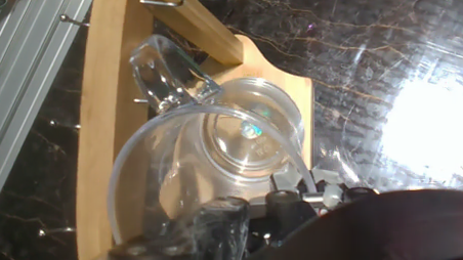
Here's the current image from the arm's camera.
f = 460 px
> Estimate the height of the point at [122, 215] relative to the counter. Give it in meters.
Its height is 0.21 meters.
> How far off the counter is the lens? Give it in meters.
The camera is at 0.43 meters.
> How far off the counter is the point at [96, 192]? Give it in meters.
It's 0.22 meters up.
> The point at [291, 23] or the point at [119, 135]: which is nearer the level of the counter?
The point at [291, 23] is lower.
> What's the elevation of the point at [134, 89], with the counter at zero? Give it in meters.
It's 0.21 meters up.
